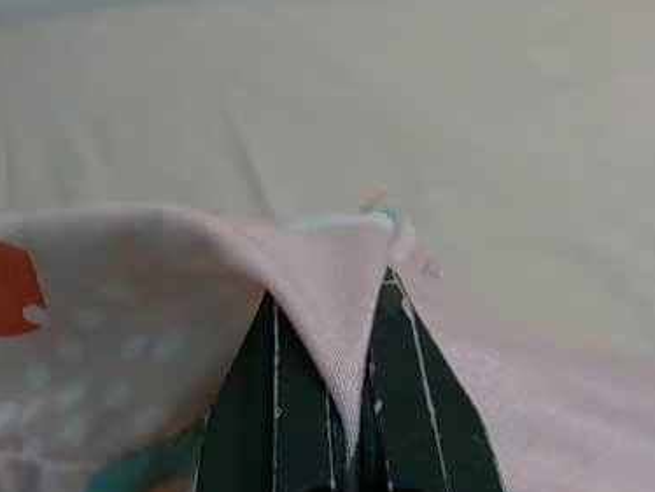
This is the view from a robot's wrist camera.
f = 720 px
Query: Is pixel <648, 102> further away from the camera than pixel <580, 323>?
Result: yes
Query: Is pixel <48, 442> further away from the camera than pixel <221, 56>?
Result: no
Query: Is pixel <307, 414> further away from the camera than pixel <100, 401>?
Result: no
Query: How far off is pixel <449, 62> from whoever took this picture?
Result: 871 millimetres
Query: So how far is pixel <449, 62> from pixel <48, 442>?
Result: 812 millimetres
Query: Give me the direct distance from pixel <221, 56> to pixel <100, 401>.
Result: 788 millimetres
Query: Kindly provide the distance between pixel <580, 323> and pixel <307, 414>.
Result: 565 millimetres
